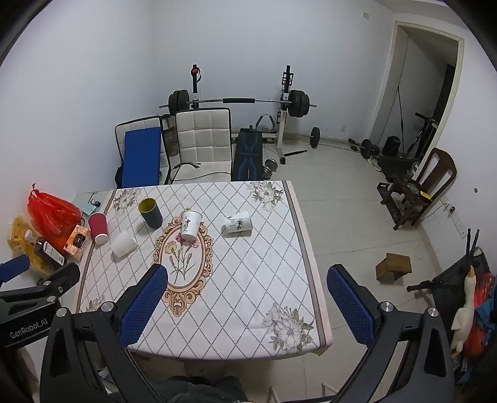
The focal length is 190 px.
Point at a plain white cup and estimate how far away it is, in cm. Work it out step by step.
Location: (190, 219)
Edges: (185, 240), (193, 211)
Size in the image = √((193 − 185)² + (240 − 211)²) = 30 px
Physical size ≈ 11.1 cm
Distance from the camera = focal length × physical size ÷ size in the image = 190 × 11.1 ÷ 30 = 70.3 cm
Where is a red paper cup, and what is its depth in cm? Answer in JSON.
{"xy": [97, 221], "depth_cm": 63.3}
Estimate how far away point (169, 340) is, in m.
0.45
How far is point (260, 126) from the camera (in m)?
2.47
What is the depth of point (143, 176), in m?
1.25
